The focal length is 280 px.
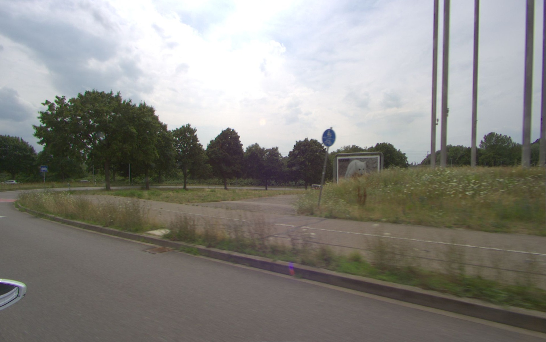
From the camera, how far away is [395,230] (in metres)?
6.83

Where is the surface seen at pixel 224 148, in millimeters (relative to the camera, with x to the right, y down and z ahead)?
(-10969, -6085, 62635)

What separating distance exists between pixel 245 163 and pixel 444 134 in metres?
55.2

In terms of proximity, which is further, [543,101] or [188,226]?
[543,101]

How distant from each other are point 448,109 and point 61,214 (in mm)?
18637

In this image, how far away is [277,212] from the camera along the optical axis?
10.1 metres

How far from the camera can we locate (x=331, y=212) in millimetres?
8762

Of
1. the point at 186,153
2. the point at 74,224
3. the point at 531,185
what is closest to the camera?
the point at 74,224

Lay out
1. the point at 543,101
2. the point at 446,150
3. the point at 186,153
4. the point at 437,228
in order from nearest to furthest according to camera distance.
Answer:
the point at 437,228
the point at 446,150
the point at 543,101
the point at 186,153

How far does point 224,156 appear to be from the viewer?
61.7m

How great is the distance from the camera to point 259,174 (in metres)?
66.9

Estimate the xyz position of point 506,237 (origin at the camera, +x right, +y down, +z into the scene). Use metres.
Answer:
(4.93, 1.24, 5.90)

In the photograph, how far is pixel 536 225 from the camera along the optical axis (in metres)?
6.57

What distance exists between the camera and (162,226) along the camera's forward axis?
25.1 feet

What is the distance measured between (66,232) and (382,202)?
10.7 m

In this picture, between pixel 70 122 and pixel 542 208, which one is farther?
pixel 70 122

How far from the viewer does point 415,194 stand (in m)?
11.3

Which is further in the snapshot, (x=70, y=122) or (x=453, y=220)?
(x=70, y=122)

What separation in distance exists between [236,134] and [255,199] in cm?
5167

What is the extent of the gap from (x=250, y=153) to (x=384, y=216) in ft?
196

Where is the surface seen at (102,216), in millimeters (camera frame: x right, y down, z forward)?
(-5009, 1122, 8196)

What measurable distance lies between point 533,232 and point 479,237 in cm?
130

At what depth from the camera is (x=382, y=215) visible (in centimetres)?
848
